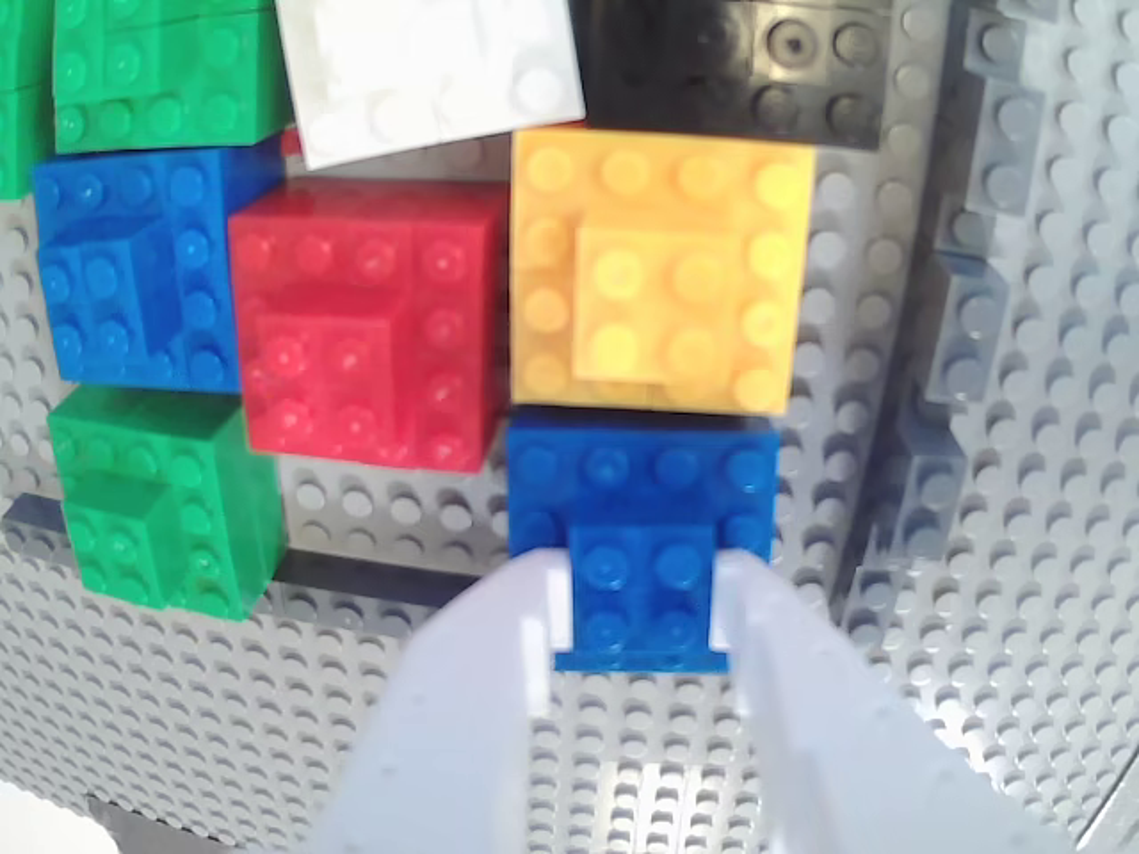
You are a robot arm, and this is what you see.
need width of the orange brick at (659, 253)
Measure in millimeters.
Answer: I'd estimate 32 mm.
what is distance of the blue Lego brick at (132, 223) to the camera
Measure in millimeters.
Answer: That's 104 mm.
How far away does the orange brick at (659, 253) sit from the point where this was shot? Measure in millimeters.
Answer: The orange brick at (659, 253) sits about 100 mm away.
